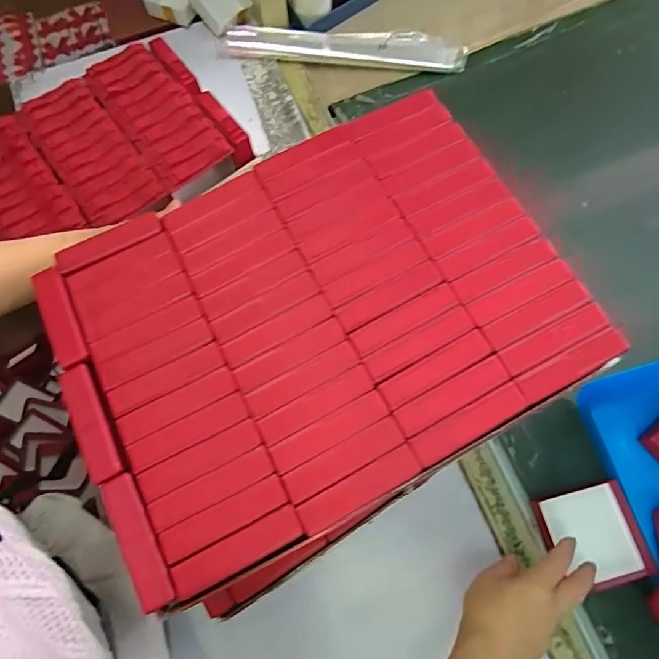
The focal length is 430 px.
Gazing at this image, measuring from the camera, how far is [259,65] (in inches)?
26.50

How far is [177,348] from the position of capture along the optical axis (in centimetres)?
33.9

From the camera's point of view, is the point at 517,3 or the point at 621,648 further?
the point at 517,3

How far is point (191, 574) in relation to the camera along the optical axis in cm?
28.9

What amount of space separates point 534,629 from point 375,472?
0.631 ft

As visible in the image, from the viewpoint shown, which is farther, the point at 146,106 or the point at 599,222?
the point at 599,222

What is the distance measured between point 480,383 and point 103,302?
305 mm

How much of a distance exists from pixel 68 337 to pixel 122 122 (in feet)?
1.05

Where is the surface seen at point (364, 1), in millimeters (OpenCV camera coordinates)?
(56, -531, 699)

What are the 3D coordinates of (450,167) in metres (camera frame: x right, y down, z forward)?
(0.107, -0.143, 0.383)

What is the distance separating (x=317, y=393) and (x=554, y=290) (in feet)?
0.67

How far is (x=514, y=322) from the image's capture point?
0.33 m

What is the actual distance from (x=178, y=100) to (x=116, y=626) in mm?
553

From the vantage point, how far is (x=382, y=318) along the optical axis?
339 mm

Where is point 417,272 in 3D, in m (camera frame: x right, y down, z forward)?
(0.071, -0.046, 0.348)

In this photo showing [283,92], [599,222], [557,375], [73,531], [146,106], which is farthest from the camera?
[283,92]

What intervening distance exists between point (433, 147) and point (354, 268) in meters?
0.14

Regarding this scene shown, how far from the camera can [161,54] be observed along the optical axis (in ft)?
1.83

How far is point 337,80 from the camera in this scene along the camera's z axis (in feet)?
2.17

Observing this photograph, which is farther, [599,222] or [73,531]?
[599,222]

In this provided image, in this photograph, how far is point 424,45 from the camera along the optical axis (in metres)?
0.66

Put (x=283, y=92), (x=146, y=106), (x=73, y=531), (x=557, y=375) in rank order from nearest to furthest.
(x=557, y=375) < (x=73, y=531) < (x=146, y=106) < (x=283, y=92)

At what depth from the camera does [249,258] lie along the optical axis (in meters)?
0.36
